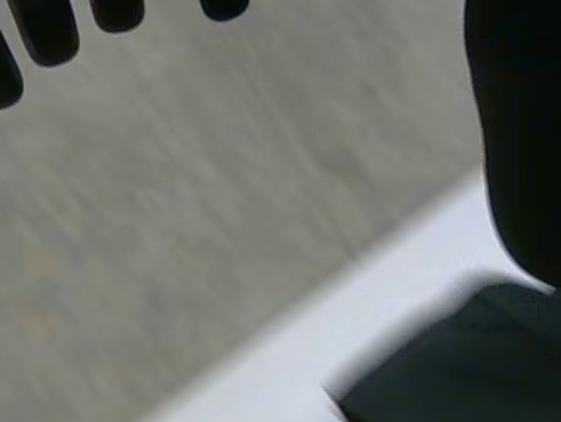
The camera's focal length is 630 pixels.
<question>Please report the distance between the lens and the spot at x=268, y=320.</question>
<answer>It's roughly 66.3 cm from the lens.</answer>
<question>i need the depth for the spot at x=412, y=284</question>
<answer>Around 62.5 cm.</answer>
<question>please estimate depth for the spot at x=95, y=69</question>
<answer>Roughly 57.5 cm from the viewpoint.</answer>
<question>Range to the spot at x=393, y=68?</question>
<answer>Approximately 67.4 cm.</answer>
